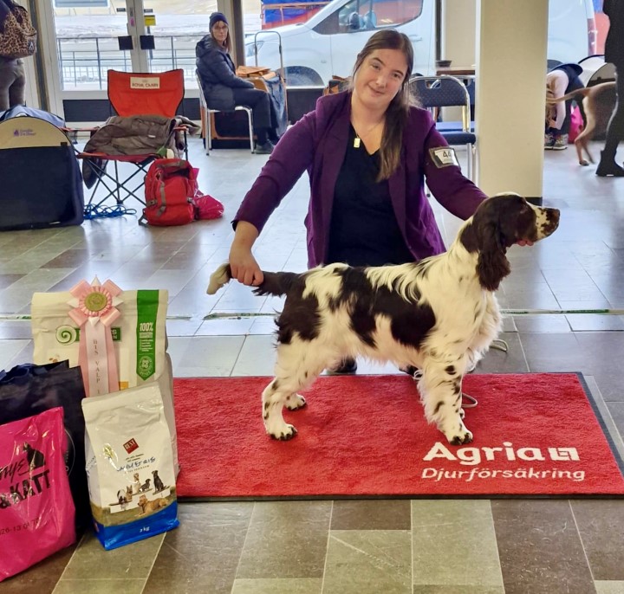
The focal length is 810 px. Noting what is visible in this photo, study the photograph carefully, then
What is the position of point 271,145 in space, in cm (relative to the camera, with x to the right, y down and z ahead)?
(-45, -168, 890)

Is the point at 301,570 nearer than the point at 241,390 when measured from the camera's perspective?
Yes

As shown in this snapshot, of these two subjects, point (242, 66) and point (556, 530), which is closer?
point (556, 530)

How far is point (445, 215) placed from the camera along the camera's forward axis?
562 centimetres

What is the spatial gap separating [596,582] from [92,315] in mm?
1305

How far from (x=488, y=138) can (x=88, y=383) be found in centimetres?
411

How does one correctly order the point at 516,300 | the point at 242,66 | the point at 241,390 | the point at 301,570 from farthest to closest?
1. the point at 242,66
2. the point at 516,300
3. the point at 241,390
4. the point at 301,570

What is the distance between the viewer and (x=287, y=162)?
2.66 meters

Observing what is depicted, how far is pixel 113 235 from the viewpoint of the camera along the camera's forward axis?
17.4 feet

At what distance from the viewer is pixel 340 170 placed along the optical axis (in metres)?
2.76

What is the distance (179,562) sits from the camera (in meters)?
1.87

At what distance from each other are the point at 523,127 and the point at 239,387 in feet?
11.3

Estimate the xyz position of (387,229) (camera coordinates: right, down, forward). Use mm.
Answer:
(271, -240, 2877)

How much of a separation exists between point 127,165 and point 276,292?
5.97 m

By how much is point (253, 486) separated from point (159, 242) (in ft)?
10.4

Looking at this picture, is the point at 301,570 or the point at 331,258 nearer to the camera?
the point at 301,570

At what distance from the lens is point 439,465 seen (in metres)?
2.22

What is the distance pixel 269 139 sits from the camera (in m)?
8.90

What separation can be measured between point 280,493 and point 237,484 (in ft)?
0.43

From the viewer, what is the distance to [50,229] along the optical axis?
551cm

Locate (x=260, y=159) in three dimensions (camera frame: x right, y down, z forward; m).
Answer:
(-0.54, -1.43, 8.38)

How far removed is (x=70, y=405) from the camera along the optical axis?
1.92 metres

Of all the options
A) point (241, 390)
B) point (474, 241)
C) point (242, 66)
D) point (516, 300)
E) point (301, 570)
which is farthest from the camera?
point (242, 66)
